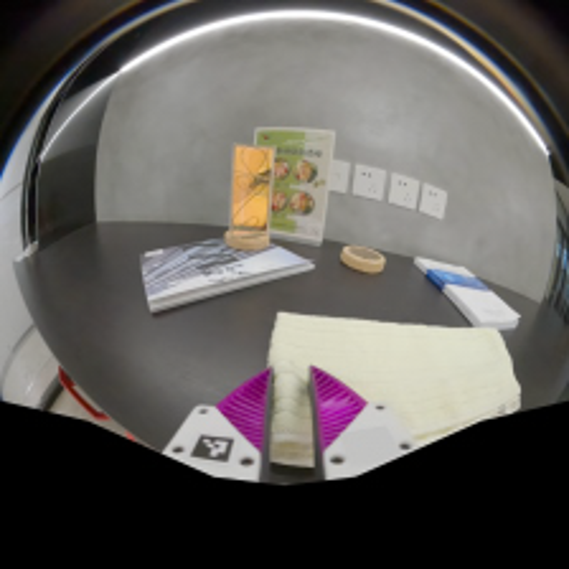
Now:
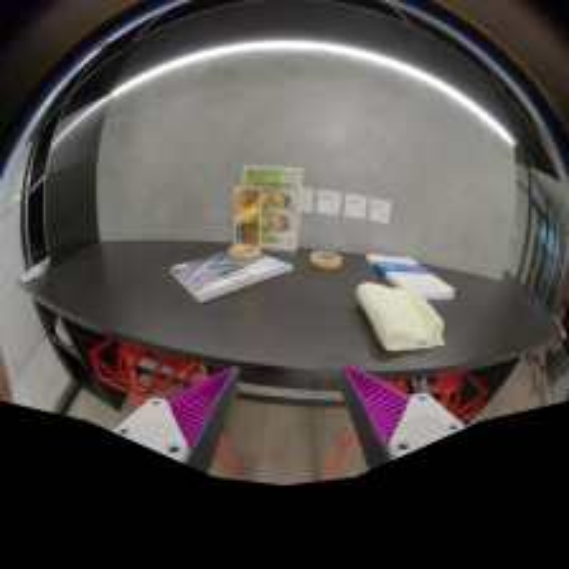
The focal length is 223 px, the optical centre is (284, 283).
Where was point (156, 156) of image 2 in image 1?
[157, 125]
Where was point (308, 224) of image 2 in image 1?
[340, 209]
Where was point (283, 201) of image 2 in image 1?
[306, 174]
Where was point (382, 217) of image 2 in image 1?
[436, 209]
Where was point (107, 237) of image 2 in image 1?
[103, 217]
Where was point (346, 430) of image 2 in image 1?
hidden
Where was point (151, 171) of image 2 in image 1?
[150, 142]
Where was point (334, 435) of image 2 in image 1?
hidden
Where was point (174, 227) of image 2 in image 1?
[170, 206]
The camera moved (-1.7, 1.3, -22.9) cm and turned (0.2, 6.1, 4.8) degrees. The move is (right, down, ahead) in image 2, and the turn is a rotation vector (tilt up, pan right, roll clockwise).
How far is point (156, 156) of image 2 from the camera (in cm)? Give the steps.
Same point in image 1: (157, 125)
Lens distortion: too large to triangulate
Depth by eye ≈ 72.8 cm
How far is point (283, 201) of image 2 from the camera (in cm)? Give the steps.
Same point in image 1: (306, 174)
Lens distortion: too large to triangulate
Depth by eye ≈ 74.5 cm
